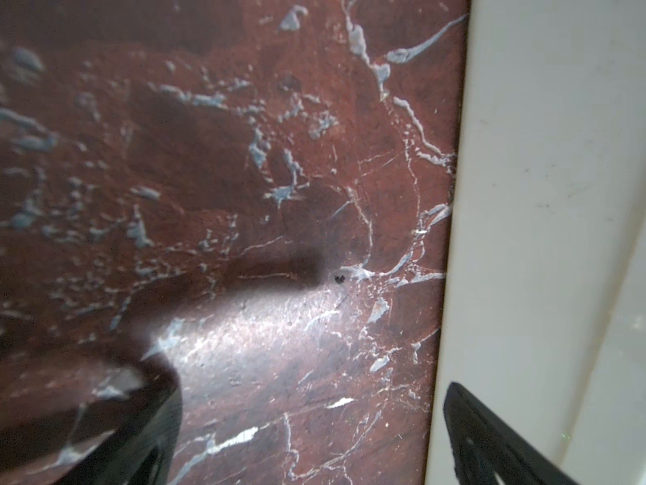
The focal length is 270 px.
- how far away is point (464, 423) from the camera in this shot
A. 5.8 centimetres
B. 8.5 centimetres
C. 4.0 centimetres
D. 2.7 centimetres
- B
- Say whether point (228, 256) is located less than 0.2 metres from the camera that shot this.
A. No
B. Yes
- B
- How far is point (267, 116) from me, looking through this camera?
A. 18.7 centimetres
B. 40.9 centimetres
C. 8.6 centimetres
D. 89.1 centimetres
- C
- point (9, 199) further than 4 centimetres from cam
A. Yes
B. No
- A
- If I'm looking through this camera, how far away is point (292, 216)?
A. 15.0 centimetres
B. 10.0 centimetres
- B
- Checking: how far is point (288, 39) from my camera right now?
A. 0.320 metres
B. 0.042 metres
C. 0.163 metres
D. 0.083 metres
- D
